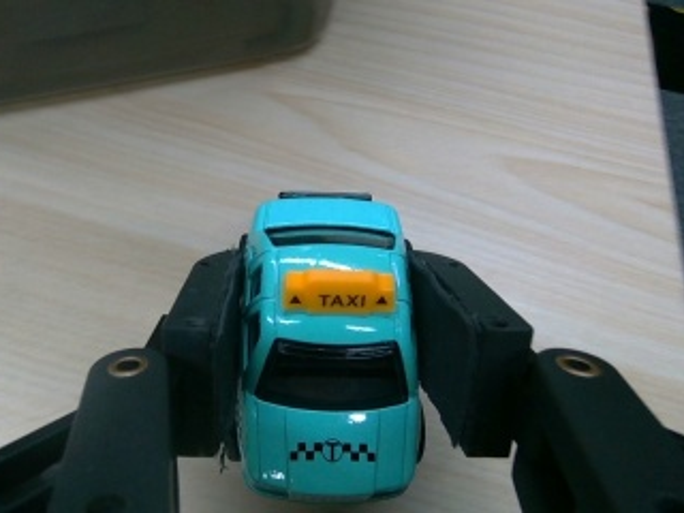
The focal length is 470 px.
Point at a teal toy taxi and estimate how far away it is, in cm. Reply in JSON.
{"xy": [328, 409], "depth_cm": 7.2}
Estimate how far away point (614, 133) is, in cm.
17.5
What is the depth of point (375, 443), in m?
0.072
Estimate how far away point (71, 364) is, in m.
0.125
